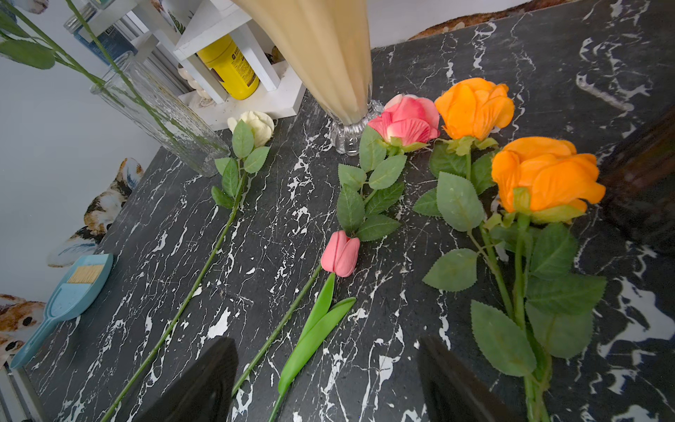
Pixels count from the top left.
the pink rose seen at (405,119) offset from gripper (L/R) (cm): 8 to the right
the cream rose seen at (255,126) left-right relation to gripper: left
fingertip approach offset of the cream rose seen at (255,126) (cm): 37
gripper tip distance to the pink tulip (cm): 15
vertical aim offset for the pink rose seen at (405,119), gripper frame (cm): 6 up
